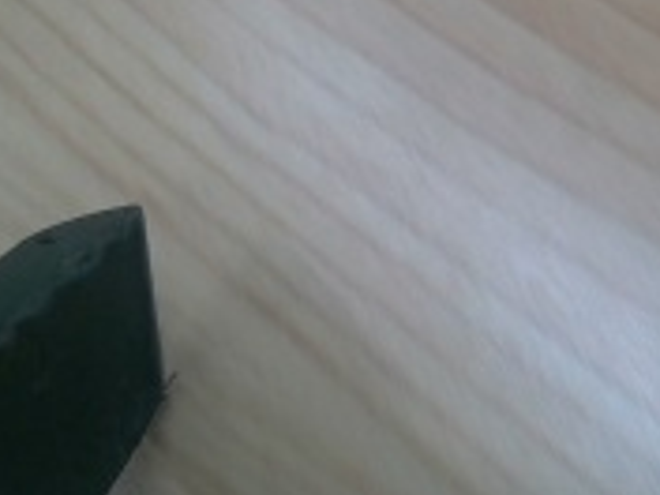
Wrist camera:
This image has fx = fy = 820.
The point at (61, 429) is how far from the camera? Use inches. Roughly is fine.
Around 3 in
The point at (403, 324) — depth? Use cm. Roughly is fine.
Around 10 cm
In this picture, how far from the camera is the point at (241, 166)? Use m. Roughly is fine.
Around 0.12 m
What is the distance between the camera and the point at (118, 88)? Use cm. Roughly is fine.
Around 12 cm
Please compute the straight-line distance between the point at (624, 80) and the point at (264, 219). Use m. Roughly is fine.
Around 0.05 m
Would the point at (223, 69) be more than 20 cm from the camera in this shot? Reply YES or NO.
NO
